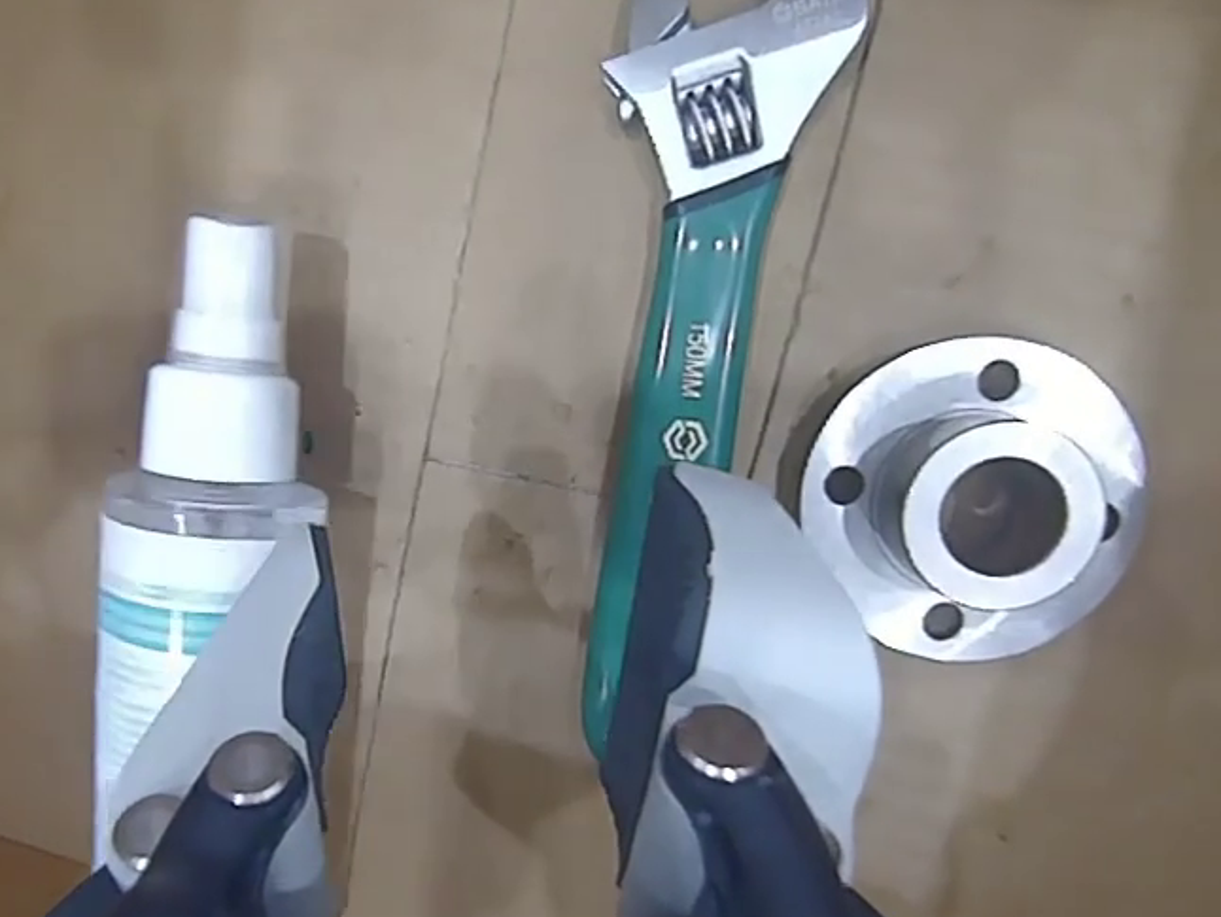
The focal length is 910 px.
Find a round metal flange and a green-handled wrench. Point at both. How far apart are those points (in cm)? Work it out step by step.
Round metal flange: pixel (970, 501), depth ≈ 14.6 cm
Green-handled wrench: pixel (726, 93), depth ≈ 15.1 cm
Gap in the image plane ≈ 8.0 cm
Depth gap = 15.1 − 14.6 = 0.5 cm
Straight-line distance = √(gap in the image plane² + depth gap²) = √(8.0² + 0.5²) = 8.0 cm
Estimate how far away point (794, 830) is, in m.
0.075
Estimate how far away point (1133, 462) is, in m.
0.149
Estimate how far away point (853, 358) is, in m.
0.163
